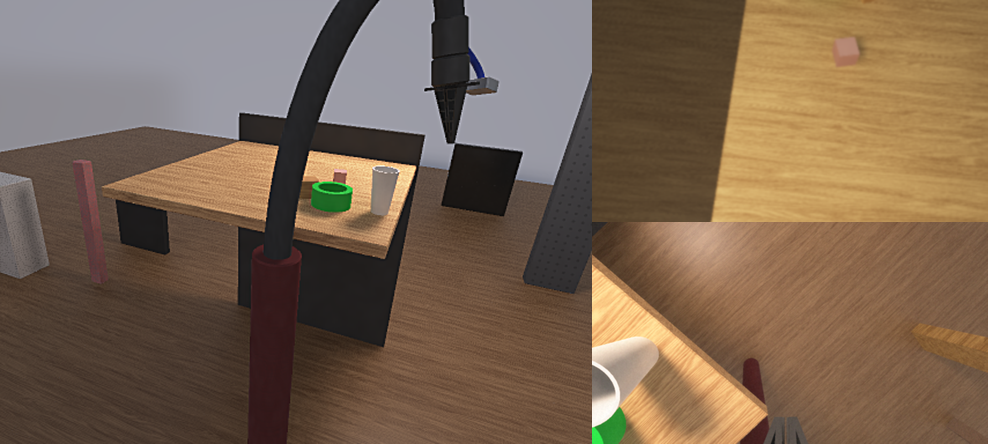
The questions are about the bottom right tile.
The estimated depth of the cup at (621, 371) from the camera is 192 millimeters.
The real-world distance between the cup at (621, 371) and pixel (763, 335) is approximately 1013 millimeters.
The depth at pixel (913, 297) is 1341 millimeters.
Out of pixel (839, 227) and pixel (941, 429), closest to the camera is pixel (839, 227).
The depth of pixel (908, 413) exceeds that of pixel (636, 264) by 519 millimeters.
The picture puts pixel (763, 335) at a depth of 1205 millimeters.
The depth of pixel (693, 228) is 1027 millimeters.
